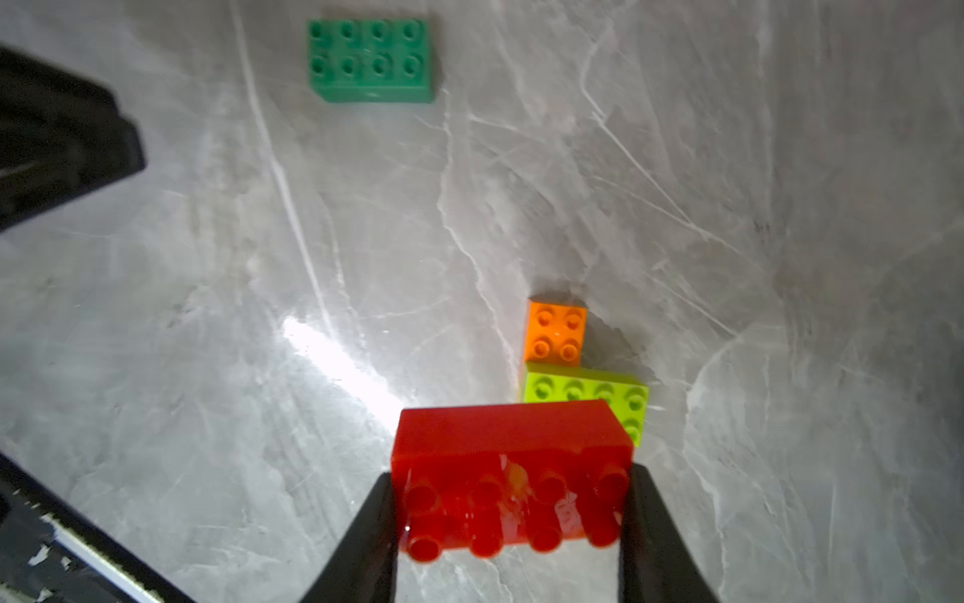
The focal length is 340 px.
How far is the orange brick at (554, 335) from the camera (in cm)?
19.7
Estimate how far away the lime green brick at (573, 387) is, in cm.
17.5
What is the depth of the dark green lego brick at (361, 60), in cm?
17.5
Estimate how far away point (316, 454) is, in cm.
22.6
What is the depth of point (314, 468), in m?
0.23
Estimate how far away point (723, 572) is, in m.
0.23
